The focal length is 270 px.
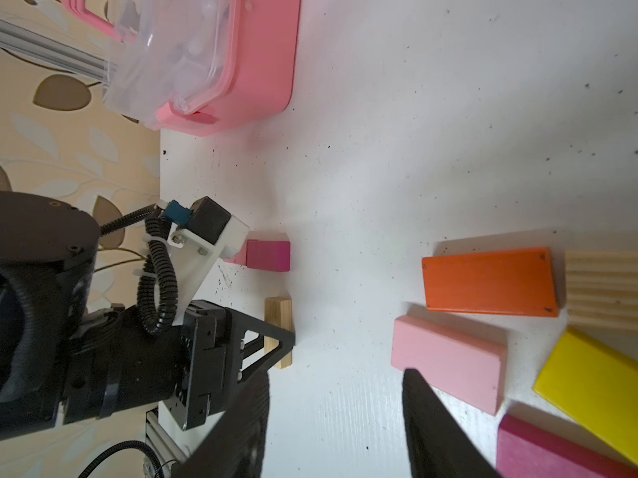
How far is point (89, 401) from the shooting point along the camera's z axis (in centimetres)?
17.6

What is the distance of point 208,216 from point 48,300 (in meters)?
0.102

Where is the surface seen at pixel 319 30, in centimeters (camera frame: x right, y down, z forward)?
(0.1, -18.5, 25.1)

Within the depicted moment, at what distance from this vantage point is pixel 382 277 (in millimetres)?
191

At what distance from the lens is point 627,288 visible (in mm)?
97

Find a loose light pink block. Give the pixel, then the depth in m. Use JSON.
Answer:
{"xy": [449, 363], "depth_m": 0.143}

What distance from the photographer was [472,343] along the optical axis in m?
0.138

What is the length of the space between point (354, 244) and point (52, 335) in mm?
185

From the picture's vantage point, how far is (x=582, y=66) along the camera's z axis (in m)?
0.118

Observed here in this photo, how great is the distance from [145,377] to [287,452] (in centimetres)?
15.1

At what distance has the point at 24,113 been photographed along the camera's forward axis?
0.582 metres

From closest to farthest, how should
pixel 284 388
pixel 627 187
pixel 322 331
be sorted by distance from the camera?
pixel 627 187
pixel 322 331
pixel 284 388

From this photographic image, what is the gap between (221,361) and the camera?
0.206 meters

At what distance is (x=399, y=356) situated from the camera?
0.539 feet

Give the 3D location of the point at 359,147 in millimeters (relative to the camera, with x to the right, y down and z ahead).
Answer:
(33, -68, 211)

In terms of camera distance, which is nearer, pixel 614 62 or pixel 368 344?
pixel 614 62

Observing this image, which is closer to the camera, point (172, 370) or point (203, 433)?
point (172, 370)

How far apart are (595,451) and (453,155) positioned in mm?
146
